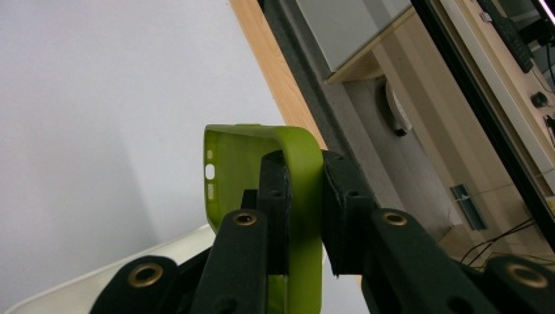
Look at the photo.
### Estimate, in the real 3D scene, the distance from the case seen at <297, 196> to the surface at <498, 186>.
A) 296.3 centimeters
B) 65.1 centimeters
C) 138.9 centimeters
C) 138.9 centimeters

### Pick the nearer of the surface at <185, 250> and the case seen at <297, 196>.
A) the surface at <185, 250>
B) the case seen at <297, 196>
B) the case seen at <297, 196>

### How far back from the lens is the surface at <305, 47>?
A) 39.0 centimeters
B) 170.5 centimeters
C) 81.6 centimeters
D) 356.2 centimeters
B) 170.5 centimeters

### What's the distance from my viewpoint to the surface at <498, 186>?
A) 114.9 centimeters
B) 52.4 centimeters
A) 114.9 centimeters

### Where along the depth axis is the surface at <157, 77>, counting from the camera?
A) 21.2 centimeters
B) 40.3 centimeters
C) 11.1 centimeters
B) 40.3 centimeters

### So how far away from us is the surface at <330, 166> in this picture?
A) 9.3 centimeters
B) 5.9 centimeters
A) 9.3 centimeters

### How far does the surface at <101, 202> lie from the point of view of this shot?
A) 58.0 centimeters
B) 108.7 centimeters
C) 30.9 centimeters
C) 30.9 centimeters

